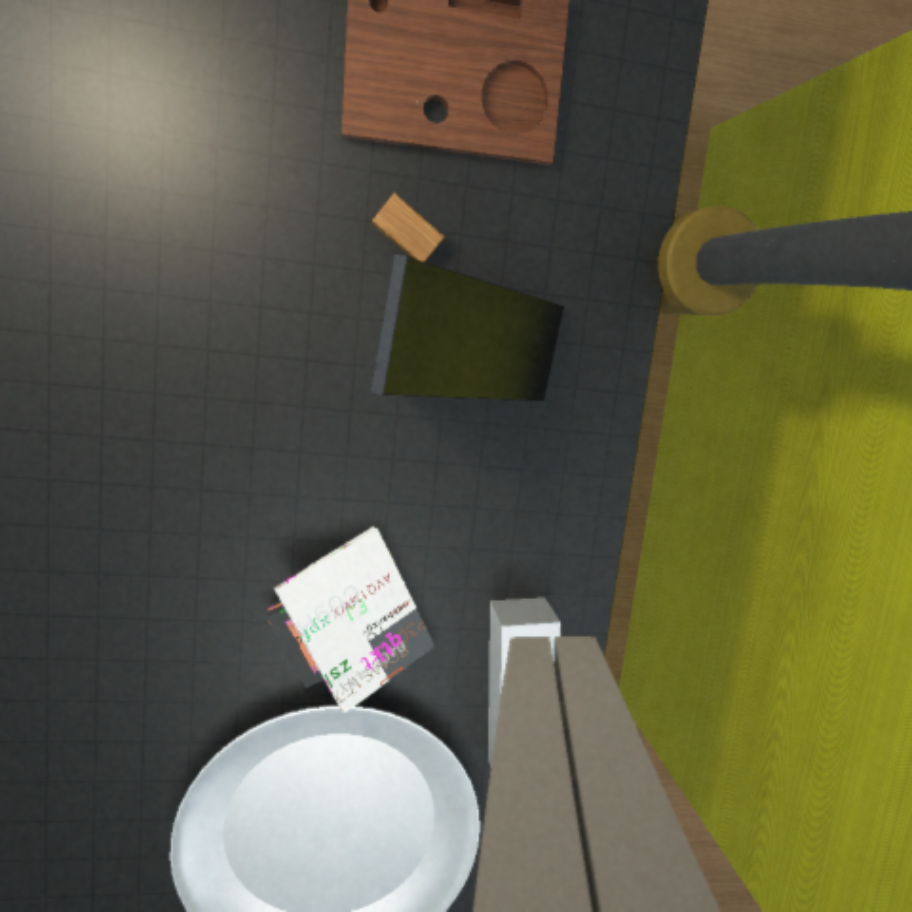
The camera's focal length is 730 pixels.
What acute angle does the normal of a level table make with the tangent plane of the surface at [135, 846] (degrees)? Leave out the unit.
90
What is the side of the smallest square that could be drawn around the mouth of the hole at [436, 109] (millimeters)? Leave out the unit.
20
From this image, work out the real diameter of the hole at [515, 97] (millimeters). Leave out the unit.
53
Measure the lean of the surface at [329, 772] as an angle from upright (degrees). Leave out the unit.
90
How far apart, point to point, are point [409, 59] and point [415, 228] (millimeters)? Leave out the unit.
122
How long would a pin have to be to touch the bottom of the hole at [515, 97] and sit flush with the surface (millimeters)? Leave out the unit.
9
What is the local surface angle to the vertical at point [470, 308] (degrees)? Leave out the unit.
41
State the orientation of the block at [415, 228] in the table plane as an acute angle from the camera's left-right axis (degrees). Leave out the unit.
39
